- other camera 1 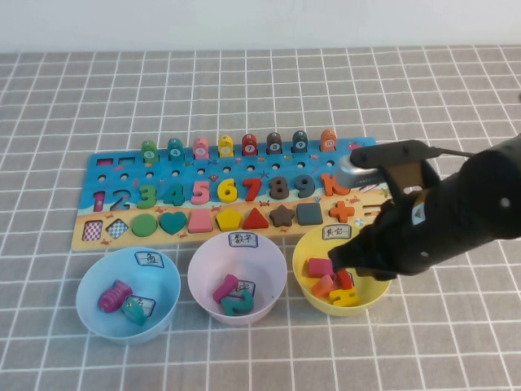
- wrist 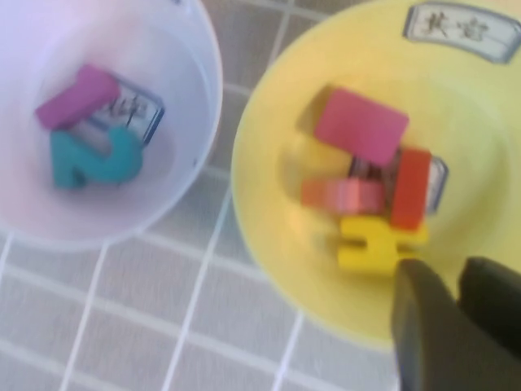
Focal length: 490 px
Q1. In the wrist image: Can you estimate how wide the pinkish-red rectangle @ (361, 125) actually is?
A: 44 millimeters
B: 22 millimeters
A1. B: 22 millimeters

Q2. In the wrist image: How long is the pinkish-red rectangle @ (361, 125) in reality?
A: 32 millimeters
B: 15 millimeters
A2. A: 32 millimeters

